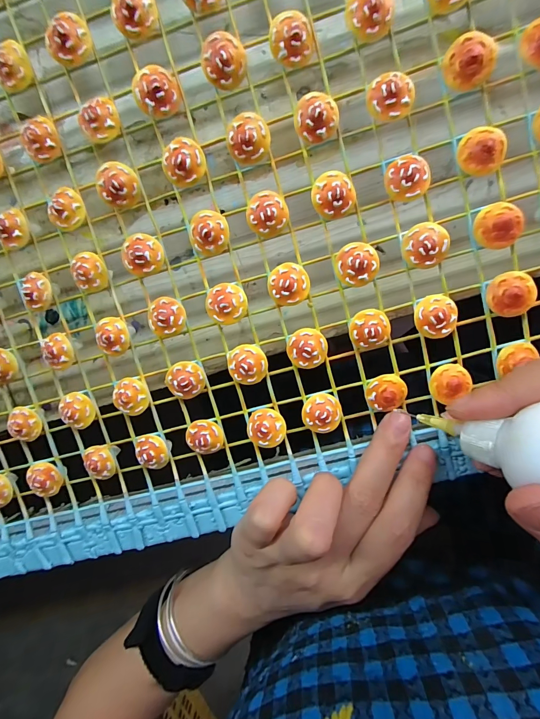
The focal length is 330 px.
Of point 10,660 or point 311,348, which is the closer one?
point 311,348

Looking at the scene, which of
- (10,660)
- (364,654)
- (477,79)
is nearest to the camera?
(477,79)

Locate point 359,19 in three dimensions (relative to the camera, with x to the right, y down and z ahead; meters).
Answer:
(0.037, -0.141, 0.138)

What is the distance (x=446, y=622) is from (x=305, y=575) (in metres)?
0.082

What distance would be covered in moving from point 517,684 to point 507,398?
0.415 feet

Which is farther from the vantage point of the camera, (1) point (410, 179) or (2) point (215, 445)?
(2) point (215, 445)

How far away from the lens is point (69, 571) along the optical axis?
135.5 cm

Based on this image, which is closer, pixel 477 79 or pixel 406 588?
pixel 477 79

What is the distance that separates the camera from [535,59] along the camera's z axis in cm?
13.8

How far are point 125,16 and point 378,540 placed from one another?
254 millimetres

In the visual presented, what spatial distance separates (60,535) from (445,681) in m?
0.208

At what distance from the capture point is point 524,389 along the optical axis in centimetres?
11.4

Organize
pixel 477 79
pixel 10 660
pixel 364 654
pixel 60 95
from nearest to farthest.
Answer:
pixel 477 79, pixel 364 654, pixel 60 95, pixel 10 660

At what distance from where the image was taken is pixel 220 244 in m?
0.159

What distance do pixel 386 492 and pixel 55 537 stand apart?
18.5 centimetres

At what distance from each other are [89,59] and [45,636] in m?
1.890

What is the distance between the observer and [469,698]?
140 mm

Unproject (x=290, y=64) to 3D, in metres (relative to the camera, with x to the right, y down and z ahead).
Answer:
(0.009, -0.129, 0.146)

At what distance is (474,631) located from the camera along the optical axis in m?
0.163

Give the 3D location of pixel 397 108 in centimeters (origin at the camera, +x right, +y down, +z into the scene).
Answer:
(5.5, -10.8, 14.3)

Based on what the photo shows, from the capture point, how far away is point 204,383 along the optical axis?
17.3 centimetres

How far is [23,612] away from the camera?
1.249 metres

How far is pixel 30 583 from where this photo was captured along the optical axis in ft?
4.103
